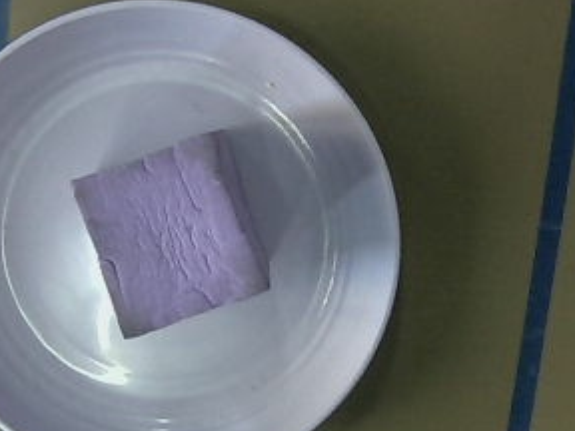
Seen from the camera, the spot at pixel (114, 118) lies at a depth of 39 cm.
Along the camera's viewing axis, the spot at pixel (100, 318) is 40 cm out.
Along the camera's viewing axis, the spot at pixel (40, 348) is 40 cm out.
